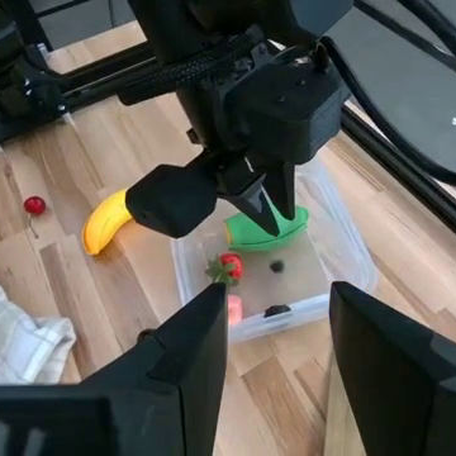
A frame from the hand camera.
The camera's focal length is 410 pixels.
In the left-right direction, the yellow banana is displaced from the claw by 16.3 cm left.
